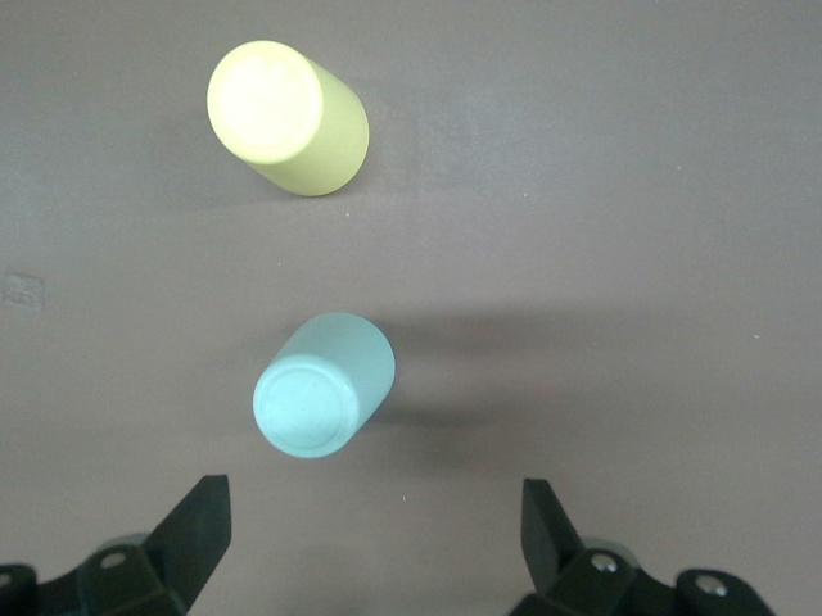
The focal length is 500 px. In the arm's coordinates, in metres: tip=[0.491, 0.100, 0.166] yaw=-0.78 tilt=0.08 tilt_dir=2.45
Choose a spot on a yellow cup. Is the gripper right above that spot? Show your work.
Yellow cup: pixel (280, 112)
Going straight down, the gripper lands at: (415, 368)
Error right in the picture: about -0.057 m
Error up in the picture: about 0.145 m
Picture right, in the arm's axes = (cos(yaw), sin(yaw)) = (cos(-0.78), sin(-0.78)) = (0.711, -0.703)
Picture up, in the arm's axes = (-sin(yaw), cos(yaw)) = (0.703, 0.711)
Move = error right * picture right + error up * picture up = -0.057 * (0.711, -0.703) + 0.145 * (0.703, 0.711) = (0.061, 0.143) m
New position = tip + move = (0.491, 0.100) + (0.061, 0.143) = (0.552, 0.243) m
Length of the move = sqrt(0.061^2 + 0.143^2) = 0.155 m
Lined up (within 0.02 m)? 0.155 >= 0.02, so no
